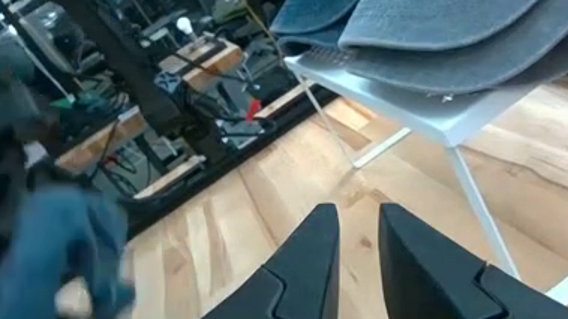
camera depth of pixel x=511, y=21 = 19.9 centimetres
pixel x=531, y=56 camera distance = 20.0 centimetres
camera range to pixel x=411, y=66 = 22.9 centimetres
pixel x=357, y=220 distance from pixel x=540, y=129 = 19.6 centimetres
